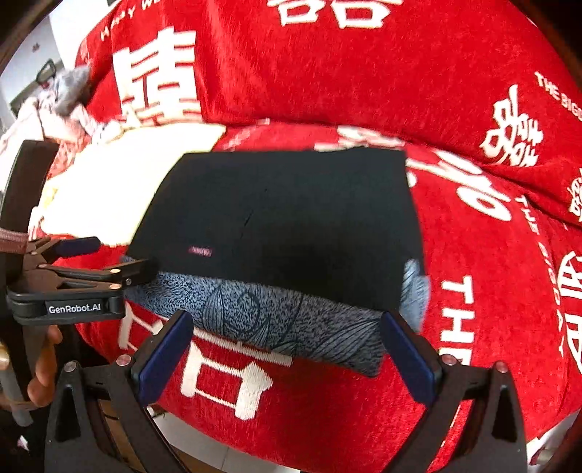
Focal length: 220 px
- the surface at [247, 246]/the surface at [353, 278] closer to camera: surface at [353, 278]
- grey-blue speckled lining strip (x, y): [276, 313]
